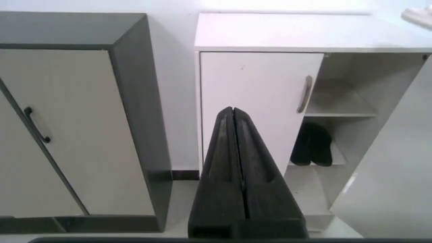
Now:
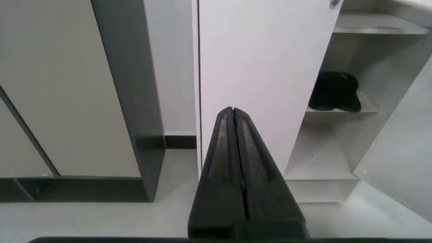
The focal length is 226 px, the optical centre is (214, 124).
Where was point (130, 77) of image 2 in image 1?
[148, 144]
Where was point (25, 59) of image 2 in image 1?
[72, 143]
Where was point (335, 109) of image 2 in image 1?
[311, 163]
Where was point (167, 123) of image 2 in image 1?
[174, 160]
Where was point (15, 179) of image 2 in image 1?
[53, 218]
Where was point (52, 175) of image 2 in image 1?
[83, 214]
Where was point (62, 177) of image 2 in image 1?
[91, 215]
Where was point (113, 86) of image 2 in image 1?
[136, 158]
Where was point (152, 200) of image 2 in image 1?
[163, 229]
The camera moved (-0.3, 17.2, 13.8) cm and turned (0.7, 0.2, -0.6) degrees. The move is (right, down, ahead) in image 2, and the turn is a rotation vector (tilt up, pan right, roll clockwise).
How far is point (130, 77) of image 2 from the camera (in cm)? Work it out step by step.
In image 1: (148, 144)
Lens distortion: small
Without the rotation = (148, 144) rotated by (-0.7, -0.2, 0.6) degrees = (147, 146)
Parallax in y = 146 - 77 = 69 px
Pixels from centre = 146 - 124 = 22 px
Depth = (focal length * move down - pixels from centre * move ahead) / parallax = (226 * 17.2 - 22 * 13.8) / 69 = (3887.2 - 303.6) / 69 = 3583.6 / 69 = 51.9 cm
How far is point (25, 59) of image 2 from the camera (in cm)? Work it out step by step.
In image 1: (72, 143)
Lens distortion: small
Without the rotation = (72, 143) rotated by (-0.7, -0.2, 0.6) degrees = (71, 144)
Parallax in y = 144 - 59 = 85 px
Pixels from centre = 144 - 124 = 20 px
Depth = (focal length * move down - pixels from centre * move ahead) / parallax = (226 * 17.2 - 20 * 13.8) / 85 = (3887.2 - 276) / 85 = 3611.2 / 85 = 42.5 cm
